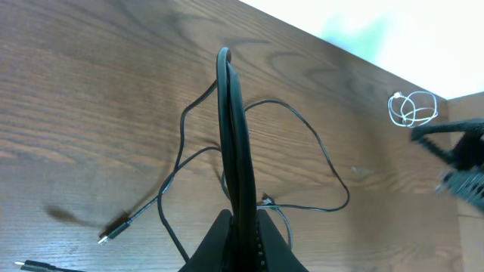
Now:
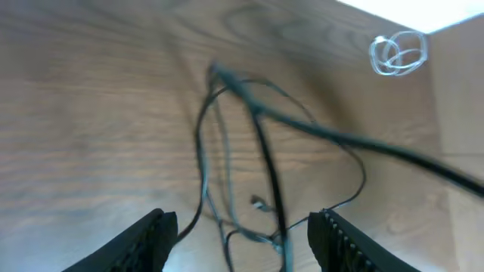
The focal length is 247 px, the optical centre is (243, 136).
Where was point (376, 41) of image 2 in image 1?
[394, 96]
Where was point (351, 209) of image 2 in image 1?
[352, 236]
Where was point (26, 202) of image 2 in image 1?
[116, 150]
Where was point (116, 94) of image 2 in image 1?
[185, 94]
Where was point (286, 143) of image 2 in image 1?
[302, 161]
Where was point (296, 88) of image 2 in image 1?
[316, 119]
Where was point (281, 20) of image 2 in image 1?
[312, 66]
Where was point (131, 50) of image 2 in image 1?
[201, 67]
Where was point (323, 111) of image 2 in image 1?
[337, 143]
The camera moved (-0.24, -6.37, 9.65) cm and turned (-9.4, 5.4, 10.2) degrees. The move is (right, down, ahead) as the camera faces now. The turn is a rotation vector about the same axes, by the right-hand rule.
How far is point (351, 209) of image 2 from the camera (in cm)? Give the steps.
Same point in image 1: (352, 236)
Lens distortion: small
Without the rotation = (352, 236) rotated by (9.4, -5.4, -10.2) degrees = (332, 172)
Shift in y = 172 - 209 = -37 px
Pixels from centre = 172 - 136 = 36 px
Depth = (focal length · move down - pixels from centre · move ahead) / shift = (247 · (-6.37) - 36 · 9.65) / (-37) = (-1573.39 - 347.4) / (-37) = -1920.79 / (-37) = 51.9 cm
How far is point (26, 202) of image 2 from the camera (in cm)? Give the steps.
Same point in image 1: (116, 150)
Lens distortion: small
Without the rotation = (116, 150) rotated by (9.4, -5.4, -10.2) degrees = (87, 135)
Shift in y = 135 - 202 = -67 px
Pixels from centre = 135 - 136 = -1 px
Depth = (focal length · move down - pixels from centre · move ahead) / shift = (247 · (-6.37) - (-1) · 9.65) / (-67) = (-1573.39 - (-9.65)) / (-67) = -1563.74 / (-67) = 23.3 cm
